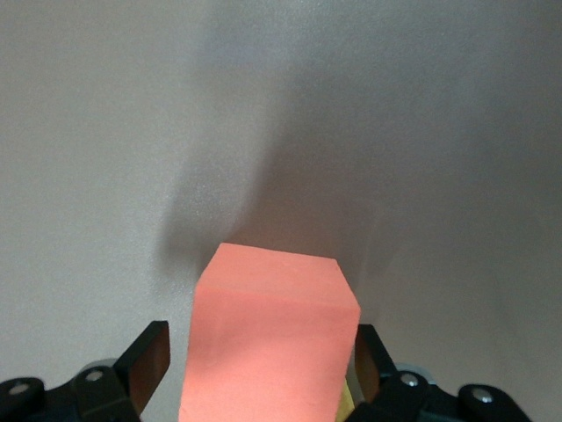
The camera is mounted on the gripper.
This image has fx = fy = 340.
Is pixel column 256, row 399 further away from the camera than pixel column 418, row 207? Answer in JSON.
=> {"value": false}
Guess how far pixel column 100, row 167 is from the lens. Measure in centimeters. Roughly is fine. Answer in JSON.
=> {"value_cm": 17}
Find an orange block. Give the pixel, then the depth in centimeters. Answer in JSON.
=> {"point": [267, 338], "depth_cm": 13}
